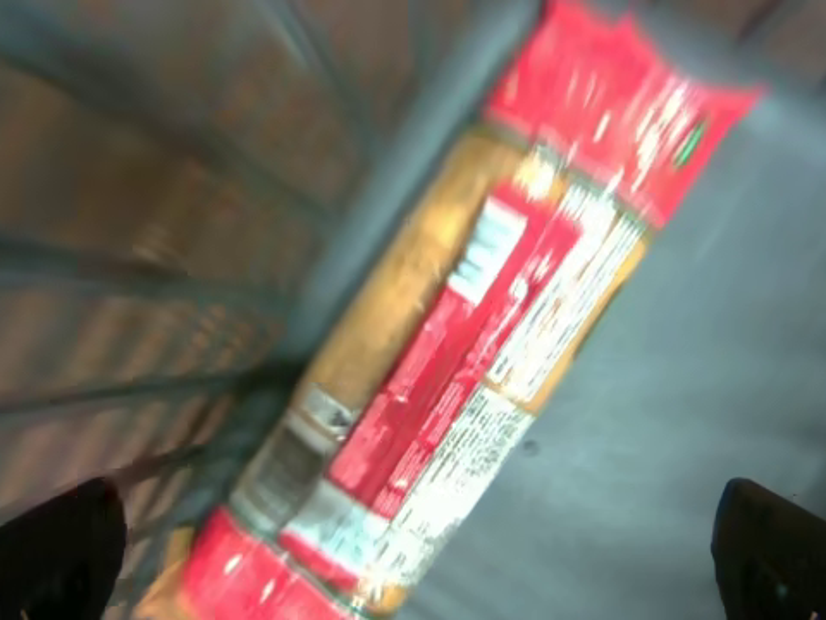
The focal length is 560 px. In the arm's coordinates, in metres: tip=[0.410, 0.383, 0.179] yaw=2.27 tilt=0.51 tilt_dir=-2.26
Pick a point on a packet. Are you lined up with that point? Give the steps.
Packet: pixel (479, 345)
Spot straight below the gripper: (435, 418)
Error right in the image ≈ 0.015 m
Error up in the image ≈ 0.026 m
Image right, in the arm's axes = (cos(yaw), sin(yaw)) = (cos(2.27), sin(2.27)) = (-0.644, 0.765)
Image up, in the arm's axes = (-sin(yaw), cos(yaw)) = (-0.765, -0.644)
Move = error right × image right + error up × image up = 0.015 × (-0.644, 0.765) + 0.026 × (-0.765, -0.644) = (-0.030, -0.005) m
Target = tip + move = (0.410, 0.383) + (-0.030, -0.005) = (0.380, 0.378) m
Length of the move = √((-0.030)² + (-0.005)²) = 0.030 m
Lined up (within 0.02 m)? 0.030 ≥ 0.02, so no
